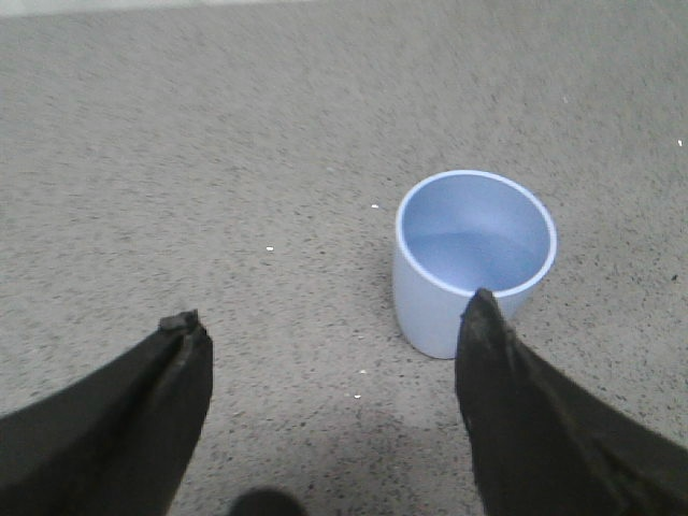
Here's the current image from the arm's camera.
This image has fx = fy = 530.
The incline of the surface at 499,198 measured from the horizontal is 83 deg.
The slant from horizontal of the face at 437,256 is 83 deg.
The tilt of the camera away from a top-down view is 33 deg.
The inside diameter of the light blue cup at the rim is 7.2 cm.
